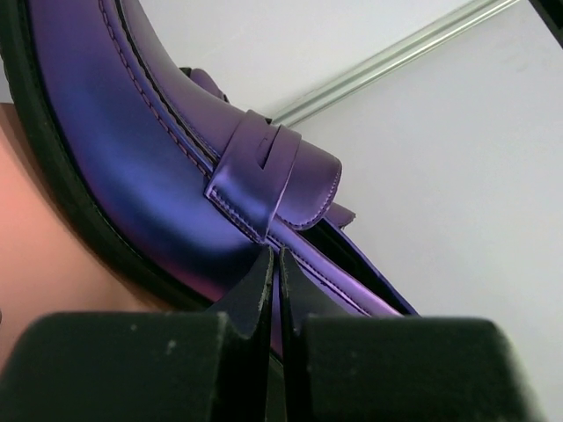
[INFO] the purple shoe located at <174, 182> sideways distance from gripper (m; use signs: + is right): -0.037
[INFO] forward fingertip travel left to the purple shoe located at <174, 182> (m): 0.011
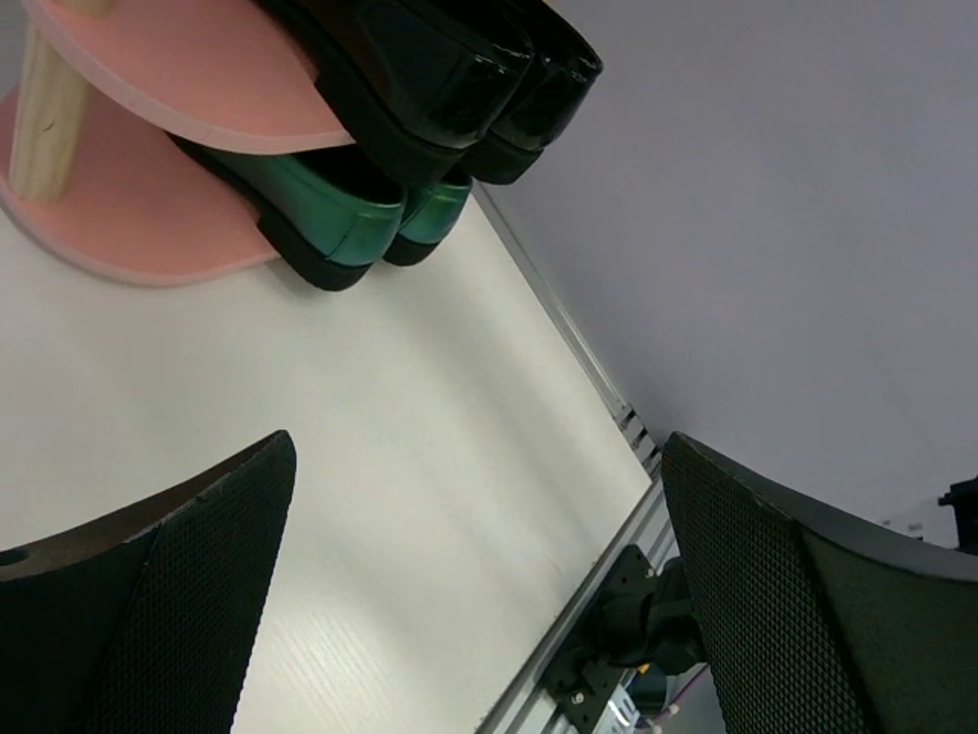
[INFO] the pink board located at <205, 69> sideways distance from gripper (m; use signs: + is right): -0.144
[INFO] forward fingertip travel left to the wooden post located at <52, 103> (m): 0.240
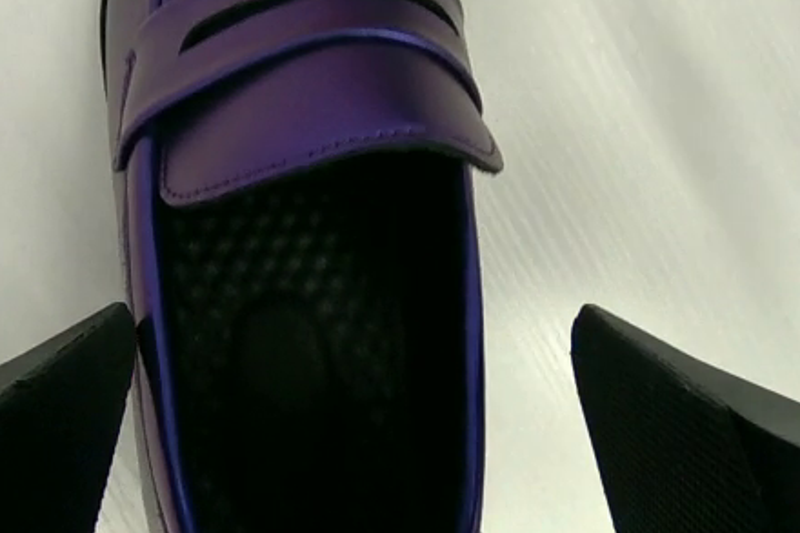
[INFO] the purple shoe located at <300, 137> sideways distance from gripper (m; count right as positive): -0.010
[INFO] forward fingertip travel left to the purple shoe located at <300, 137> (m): 0.025
